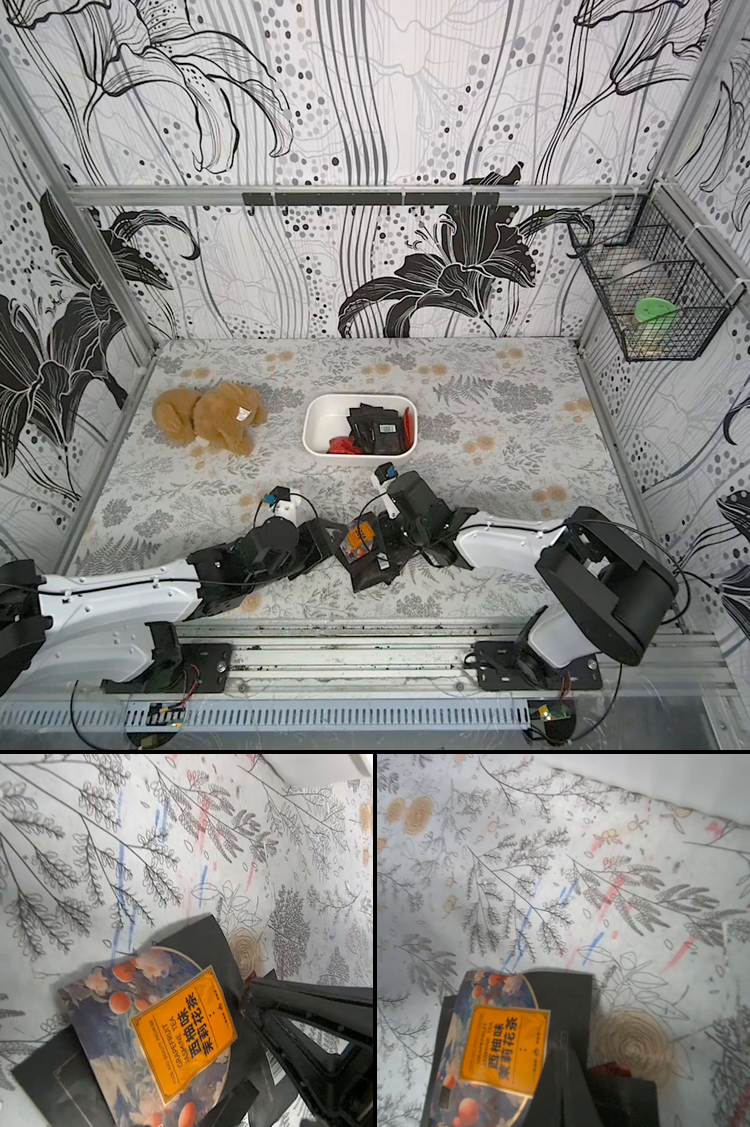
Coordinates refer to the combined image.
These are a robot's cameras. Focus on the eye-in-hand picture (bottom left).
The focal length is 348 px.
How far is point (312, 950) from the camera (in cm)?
28.6
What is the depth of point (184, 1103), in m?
0.151
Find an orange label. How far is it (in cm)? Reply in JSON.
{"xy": [181, 1037], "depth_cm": 15.2}
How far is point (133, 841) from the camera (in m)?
0.151
